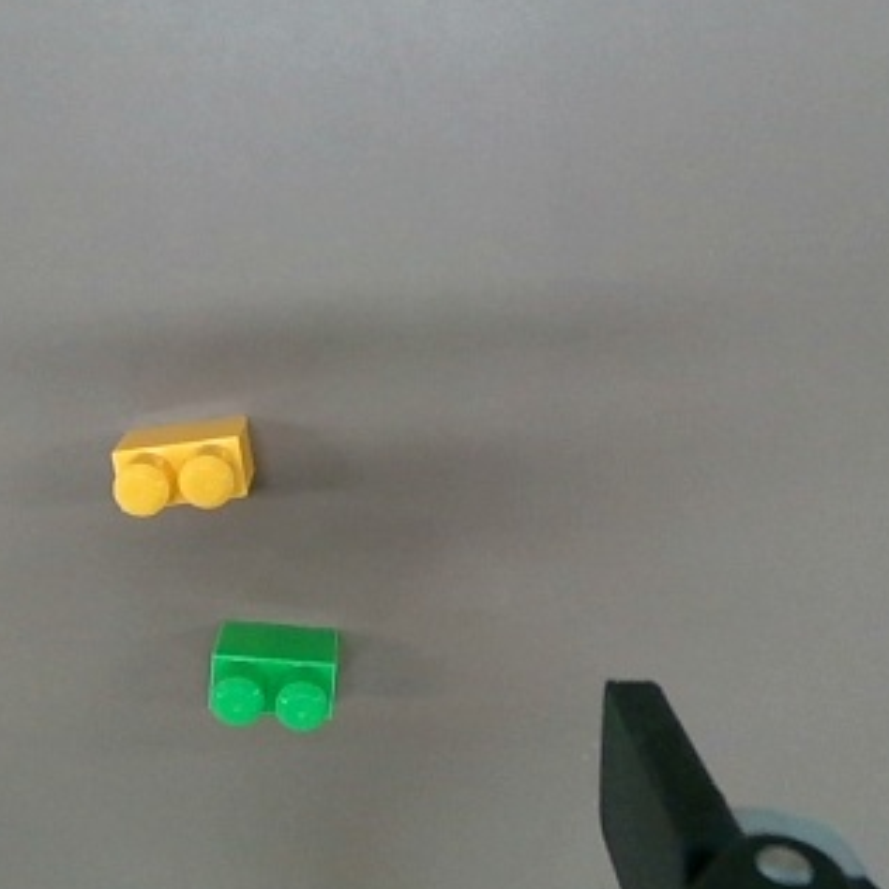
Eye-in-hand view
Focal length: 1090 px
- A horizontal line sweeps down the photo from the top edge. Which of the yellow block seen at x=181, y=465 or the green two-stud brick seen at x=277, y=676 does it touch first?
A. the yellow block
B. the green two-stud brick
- A
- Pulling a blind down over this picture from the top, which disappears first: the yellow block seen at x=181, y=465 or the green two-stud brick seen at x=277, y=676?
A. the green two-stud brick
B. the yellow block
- B
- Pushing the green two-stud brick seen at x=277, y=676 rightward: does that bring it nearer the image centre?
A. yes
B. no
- A
